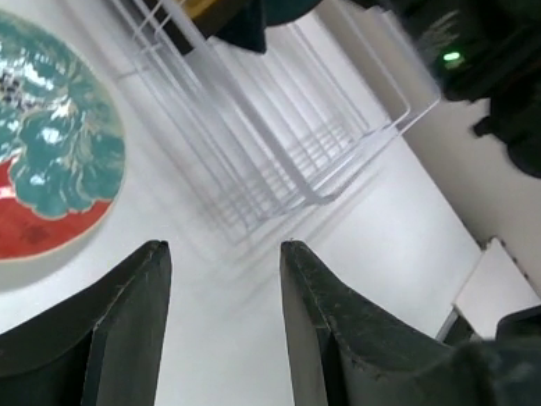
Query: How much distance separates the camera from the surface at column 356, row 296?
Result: 10.1 centimetres
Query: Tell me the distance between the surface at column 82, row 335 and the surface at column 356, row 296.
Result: 4.9 centimetres
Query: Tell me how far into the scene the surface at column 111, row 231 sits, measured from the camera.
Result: 42.8 centimetres
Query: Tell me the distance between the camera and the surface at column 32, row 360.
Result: 6.7 centimetres
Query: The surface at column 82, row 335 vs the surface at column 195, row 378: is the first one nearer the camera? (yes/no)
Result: yes
